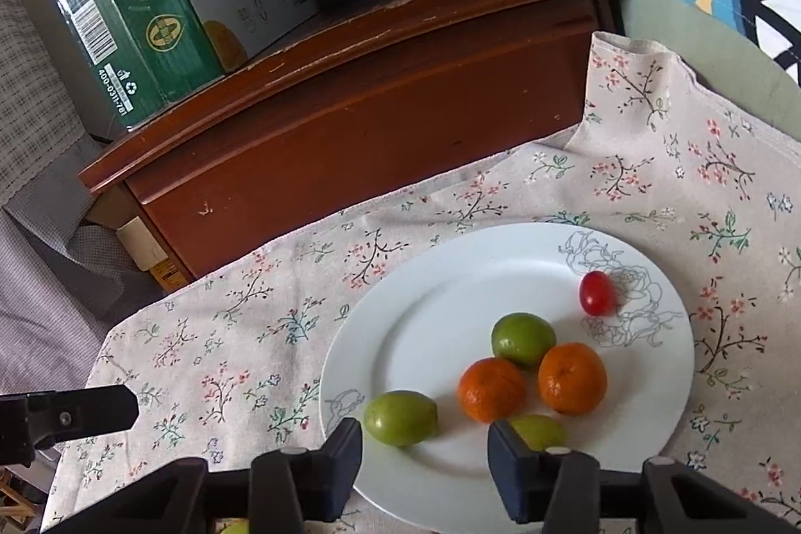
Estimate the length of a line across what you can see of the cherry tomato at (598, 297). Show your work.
Real size ≈ 2.6 cm
Endpoints: (592, 271), (603, 317)
Apparent size = √((603 - 592)² + (317 - 271)²) = 47 px
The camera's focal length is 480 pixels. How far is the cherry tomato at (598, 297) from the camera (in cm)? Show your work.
Depth = focal length · real size / apparent size = 480 · 2.6 / 47 = 26.6 cm
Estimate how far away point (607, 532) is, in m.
0.177
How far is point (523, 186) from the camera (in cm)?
36.3
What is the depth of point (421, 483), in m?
0.215
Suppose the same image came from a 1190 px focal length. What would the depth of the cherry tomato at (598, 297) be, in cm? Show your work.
Depth = focal length · real size / apparent size = 1190 · 2.6 / 47 = 65.8 cm
